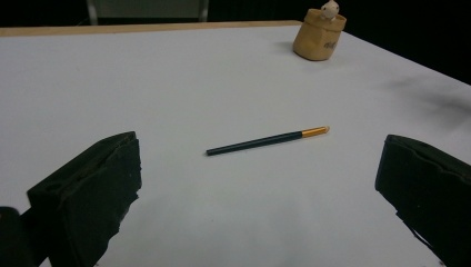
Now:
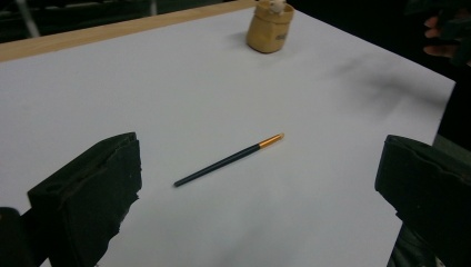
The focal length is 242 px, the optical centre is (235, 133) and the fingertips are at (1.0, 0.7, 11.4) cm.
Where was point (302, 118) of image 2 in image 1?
[349, 118]
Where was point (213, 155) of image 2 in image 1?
[250, 135]
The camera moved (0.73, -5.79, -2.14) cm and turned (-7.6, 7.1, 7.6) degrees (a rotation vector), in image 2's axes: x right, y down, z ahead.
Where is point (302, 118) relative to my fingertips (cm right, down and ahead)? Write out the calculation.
Match in image 1: (349, 118)
Lens distortion: small
Without the rotation = (349, 118) rotated by (7.6, -7.1, -7.6) degrees = (311, 74)
Parallax in y = 74 - 118 = -44 px
Pixels from centre = 74 - 133 = -59 px
Depth = (focal length * move down - pixels from centre * move ahead) / parallax = (242 * (-5.79) - (-59) * (-2.14)) / (-44) = (-1401.18 - 126.26) / (-44) = -1527.44 / (-44) = 34.7 cm
Right of the camera = (x - centre x) * depth / focal length = (302 - 235) * 34.7 / 242 = 9.6 cm
Down from the camera = (y - centre y) * depth / focal length = (118 - 133) * 34.7 / 242 = -2.2 cm
Offset = (right, down, depth) - fingertips = (9.6, -2.2, 34.7) - (1.0, 0.7, 11.4) = (8.6, -2.9, 23.3) cm
If I closed now, would that point be between the fingertips? no
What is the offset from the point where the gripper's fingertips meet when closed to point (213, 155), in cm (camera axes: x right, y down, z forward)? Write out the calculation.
Match in image 1: (250, 135)
Lens distortion: small
Without the rotation = (250, 135) rotated by (7.6, -7.1, -7.6) degrees = (218, 103)
Parallax in y = 103 - 155 = -52 px
Pixels from centre = 103 - 133 = -30 px
Depth = (focal length * move down - pixels from centre * move ahead) / parallax = (242 * (-5.79) - (-30) * (-2.14)) / (-52) = (-1401.18 - 64.2) / (-52) = -1465.38 / (-52) = 28.2 cm
Right of the camera = (x - centre x) * depth / focal length = (213 - 235) * 28.2 / 242 = -2.6 cm
Down from the camera = (y - centre y) * depth / focal length = (155 - 133) * 28.2 / 242 = 2.6 cm
Offset = (right, down, depth) - fingertips = (-2.6, 2.6, 28.2) - (1.0, 0.7, 11.4) = (-3.6, 1.9, 16.8) cm
If I closed now, would that point be between the fingertips? no
